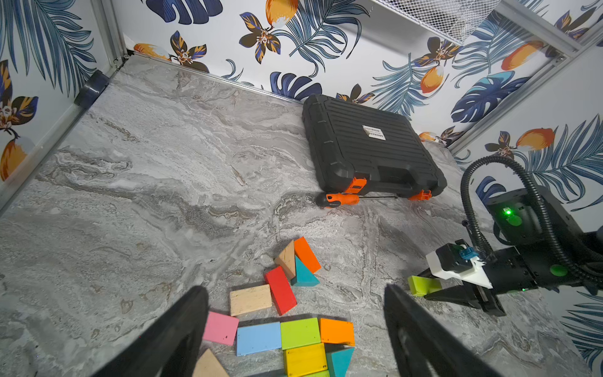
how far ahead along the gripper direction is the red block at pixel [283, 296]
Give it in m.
0.15 m
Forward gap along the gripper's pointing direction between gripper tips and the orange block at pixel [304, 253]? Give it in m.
0.22 m
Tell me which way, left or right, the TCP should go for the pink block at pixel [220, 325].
Left
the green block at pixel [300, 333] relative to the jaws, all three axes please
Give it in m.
Right by 0.00 m, then down by 0.24 m, then forward by 0.12 m
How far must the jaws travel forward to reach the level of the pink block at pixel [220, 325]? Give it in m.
0.10 m
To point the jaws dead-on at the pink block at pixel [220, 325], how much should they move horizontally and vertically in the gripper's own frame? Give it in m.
Left by 0.10 m, then down by 0.20 m
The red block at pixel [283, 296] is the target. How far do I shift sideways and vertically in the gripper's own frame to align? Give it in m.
Left by 0.02 m, then down by 0.21 m
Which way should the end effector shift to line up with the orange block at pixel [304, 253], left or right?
Right
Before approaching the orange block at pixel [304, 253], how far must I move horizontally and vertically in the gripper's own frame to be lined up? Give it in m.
Right by 0.01 m, then down by 0.19 m
